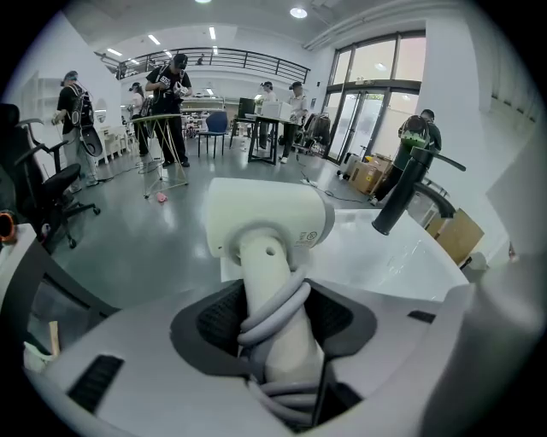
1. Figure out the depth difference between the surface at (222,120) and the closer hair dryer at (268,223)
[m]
1.74 meters.
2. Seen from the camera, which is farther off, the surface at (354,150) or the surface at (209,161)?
The surface at (354,150).
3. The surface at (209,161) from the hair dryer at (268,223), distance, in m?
2.10 meters.
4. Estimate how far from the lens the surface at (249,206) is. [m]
0.09 meters.
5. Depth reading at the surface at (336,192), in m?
1.69 meters.
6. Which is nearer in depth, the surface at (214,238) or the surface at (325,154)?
The surface at (214,238).
